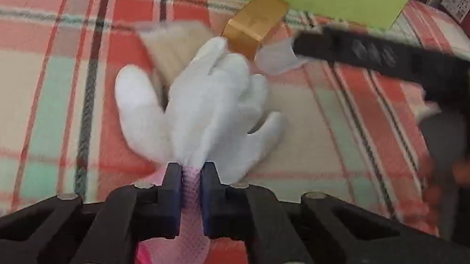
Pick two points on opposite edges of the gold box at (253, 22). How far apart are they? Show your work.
Real size ≈ 3.4 cm
Endpoints: (239, 11), (271, 36)
Apparent size = sqrt((271 - 239)^2 + (36 - 11)^2) = 41 px
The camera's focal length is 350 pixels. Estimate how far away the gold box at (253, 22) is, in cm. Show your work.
Depth = focal length * real size / apparent size = 350 * 3.4 / 41 = 29.0 cm
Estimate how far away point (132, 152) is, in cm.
19.7
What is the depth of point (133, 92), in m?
0.205
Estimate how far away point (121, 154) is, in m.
0.194
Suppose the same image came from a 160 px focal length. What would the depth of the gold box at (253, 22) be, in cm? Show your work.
Depth = focal length * real size / apparent size = 160 * 3.4 / 41 = 13.3 cm
